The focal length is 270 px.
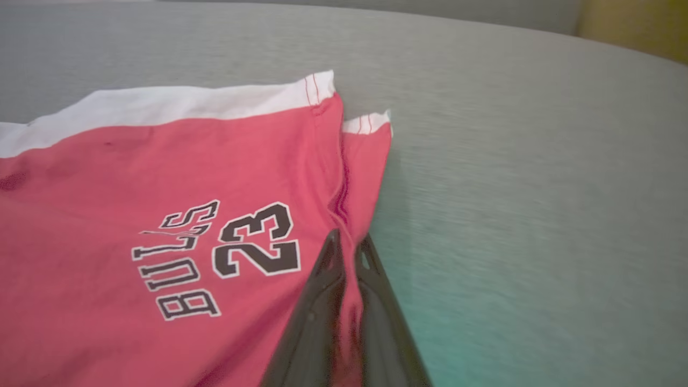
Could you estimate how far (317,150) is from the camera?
0.142 meters

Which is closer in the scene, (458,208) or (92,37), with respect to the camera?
(458,208)

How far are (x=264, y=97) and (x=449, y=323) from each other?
173 millimetres

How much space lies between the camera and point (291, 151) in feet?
0.485

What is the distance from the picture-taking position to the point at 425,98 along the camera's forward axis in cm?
18.2

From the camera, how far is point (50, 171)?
13.7 centimetres

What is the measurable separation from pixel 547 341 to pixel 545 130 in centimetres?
13.3

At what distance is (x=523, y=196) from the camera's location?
0.158 meters

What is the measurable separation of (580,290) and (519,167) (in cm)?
7.7

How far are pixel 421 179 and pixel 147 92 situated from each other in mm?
188

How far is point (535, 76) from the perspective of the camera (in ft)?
0.640

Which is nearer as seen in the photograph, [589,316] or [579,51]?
[589,316]

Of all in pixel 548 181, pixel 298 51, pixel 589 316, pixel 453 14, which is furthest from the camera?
pixel 453 14

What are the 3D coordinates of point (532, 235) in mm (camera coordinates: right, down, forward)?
(107, 12, 149)

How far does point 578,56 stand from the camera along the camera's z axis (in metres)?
0.207

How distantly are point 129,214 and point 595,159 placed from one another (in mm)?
280

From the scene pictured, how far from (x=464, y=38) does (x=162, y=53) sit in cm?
23.6

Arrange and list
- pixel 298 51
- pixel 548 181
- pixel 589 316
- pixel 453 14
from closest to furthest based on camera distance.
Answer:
pixel 589 316
pixel 548 181
pixel 298 51
pixel 453 14

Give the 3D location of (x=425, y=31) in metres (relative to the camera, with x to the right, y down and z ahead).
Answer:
(0.066, -0.148, 0.211)

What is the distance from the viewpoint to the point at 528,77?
0.635 ft

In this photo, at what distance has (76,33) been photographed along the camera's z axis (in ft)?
0.675

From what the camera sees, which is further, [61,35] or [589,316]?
[61,35]

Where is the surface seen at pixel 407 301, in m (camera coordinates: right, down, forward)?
(0.033, 0.045, 0.138)
